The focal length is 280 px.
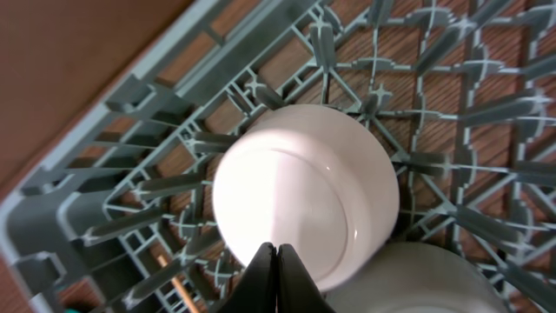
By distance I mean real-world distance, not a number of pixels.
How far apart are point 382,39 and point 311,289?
230 millimetres

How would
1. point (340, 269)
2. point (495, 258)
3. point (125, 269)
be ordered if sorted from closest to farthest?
point (340, 269), point (495, 258), point (125, 269)

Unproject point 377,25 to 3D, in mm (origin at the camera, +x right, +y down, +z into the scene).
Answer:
(83, -105, 227)

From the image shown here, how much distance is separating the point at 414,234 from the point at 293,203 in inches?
5.44

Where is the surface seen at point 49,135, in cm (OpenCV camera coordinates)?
(-25.8, -2.3, 31.8)

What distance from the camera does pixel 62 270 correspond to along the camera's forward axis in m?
0.22

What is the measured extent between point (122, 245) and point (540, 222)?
1.181 feet

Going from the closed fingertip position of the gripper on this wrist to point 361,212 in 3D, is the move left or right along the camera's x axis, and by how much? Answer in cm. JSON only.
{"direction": "right", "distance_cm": 4.0}

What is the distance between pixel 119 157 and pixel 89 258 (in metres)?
0.09

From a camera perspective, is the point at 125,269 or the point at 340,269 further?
the point at 125,269

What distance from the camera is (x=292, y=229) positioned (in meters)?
0.13

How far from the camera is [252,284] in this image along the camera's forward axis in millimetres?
65

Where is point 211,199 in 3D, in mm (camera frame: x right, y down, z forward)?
(-62, 43, 273)

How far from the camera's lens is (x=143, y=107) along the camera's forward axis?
20.6 cm

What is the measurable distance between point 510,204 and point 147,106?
0.28 metres

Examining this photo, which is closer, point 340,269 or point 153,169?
point 340,269

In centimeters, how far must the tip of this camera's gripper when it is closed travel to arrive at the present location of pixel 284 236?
4.0

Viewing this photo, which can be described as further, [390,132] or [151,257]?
[151,257]

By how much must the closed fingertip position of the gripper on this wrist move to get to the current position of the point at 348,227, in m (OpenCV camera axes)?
(0.034, -0.002, 0.034)

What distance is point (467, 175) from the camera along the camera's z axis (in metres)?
0.20

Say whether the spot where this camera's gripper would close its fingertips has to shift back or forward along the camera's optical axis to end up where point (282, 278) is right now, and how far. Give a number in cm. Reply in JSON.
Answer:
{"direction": "back", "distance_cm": 2.6}

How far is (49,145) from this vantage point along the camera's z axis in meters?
0.33

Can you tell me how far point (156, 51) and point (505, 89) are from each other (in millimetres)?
255

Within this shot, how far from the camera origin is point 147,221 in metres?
0.25

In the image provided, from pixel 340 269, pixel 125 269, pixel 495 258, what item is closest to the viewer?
pixel 340 269

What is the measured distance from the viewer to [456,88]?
0.23 m

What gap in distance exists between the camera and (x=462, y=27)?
0.474 ft
